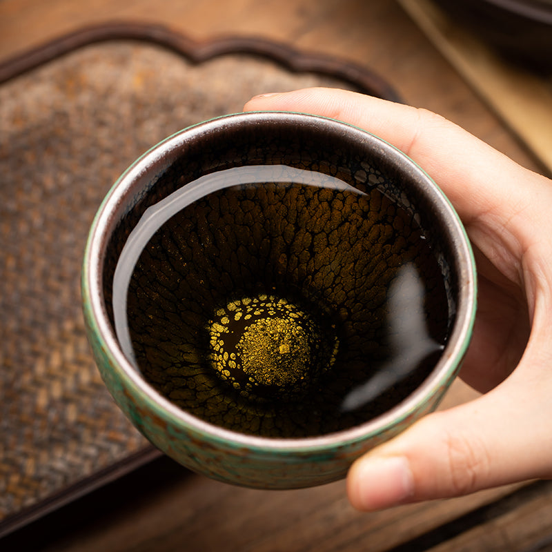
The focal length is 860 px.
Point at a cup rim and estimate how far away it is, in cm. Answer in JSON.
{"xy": [247, 439], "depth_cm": 14.2}
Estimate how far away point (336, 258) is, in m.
0.190
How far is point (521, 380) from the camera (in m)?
0.176
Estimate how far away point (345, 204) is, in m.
0.185
